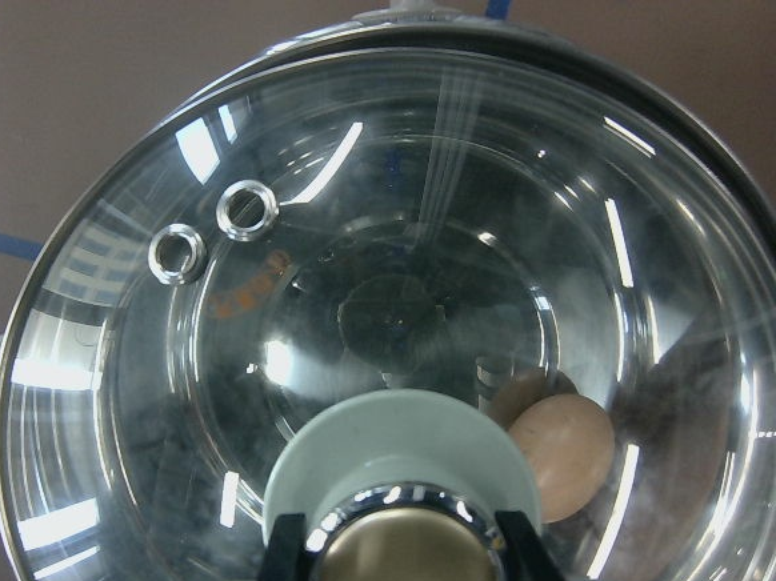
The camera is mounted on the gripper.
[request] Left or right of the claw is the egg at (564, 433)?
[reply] Right
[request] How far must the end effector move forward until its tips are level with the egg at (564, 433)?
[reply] 0.095 m
